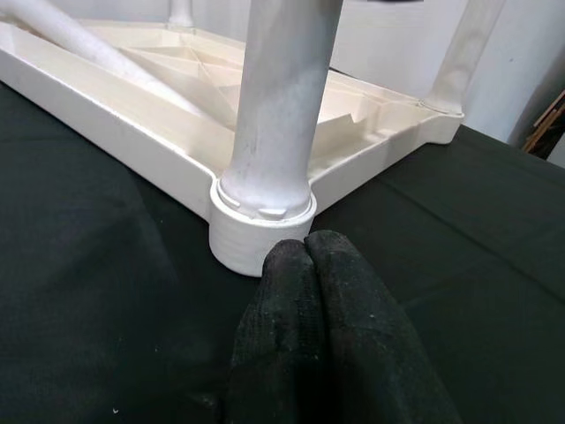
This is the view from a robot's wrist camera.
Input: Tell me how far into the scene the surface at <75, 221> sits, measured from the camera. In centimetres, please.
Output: Maybe 19.5 cm.
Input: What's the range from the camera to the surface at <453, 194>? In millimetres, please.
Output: Depth: 324 mm.
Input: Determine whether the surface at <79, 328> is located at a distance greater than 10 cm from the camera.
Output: Yes
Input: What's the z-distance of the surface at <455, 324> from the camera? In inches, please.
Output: About 7.4 in from the camera.
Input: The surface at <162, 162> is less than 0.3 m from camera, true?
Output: Yes
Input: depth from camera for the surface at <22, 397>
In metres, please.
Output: Maybe 0.120 m.
